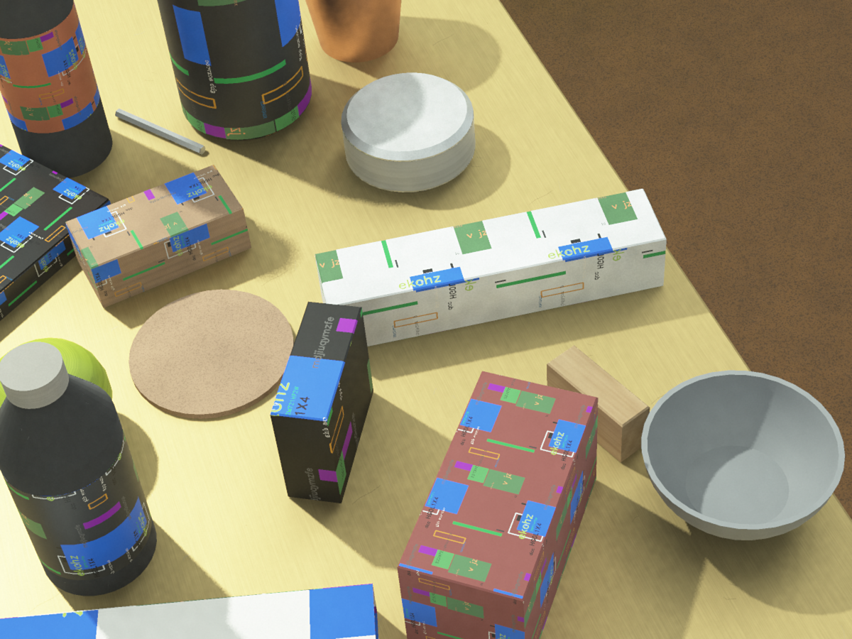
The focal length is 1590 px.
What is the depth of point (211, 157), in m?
1.052
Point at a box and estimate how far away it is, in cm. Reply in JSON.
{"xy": [159, 235], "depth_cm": 95.4}
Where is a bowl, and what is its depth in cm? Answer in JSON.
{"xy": [742, 454], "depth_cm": 85.6}
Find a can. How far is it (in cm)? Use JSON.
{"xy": [408, 132], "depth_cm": 100.3}
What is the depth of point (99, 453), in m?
0.759
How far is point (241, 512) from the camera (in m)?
0.856
